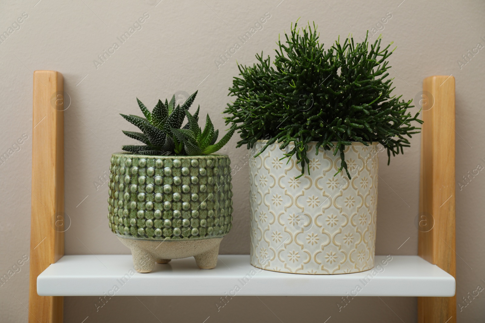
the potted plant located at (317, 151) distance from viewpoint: 57 centimetres
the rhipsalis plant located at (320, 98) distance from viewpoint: 58 centimetres
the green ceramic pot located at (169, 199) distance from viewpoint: 57 centimetres
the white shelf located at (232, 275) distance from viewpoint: 60 centimetres
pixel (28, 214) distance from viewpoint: 70 centimetres
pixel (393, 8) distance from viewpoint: 71 centimetres
